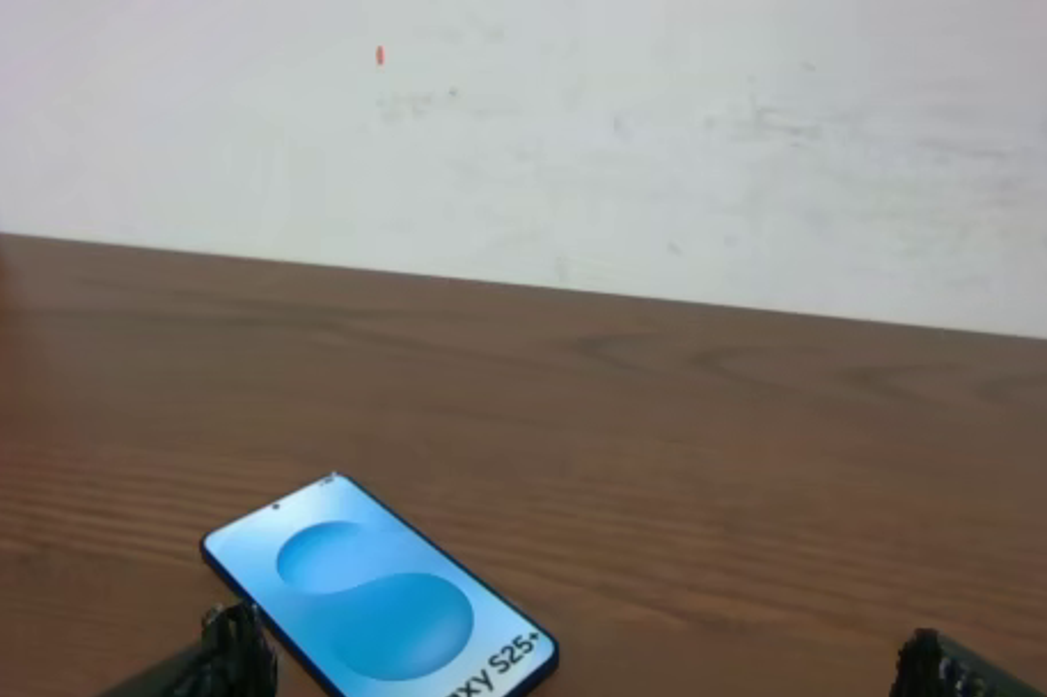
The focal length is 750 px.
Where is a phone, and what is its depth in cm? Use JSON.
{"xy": [422, 652], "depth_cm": 28.6}
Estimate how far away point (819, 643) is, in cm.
31.4
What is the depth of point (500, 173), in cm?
56.9
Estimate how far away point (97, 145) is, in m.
0.583
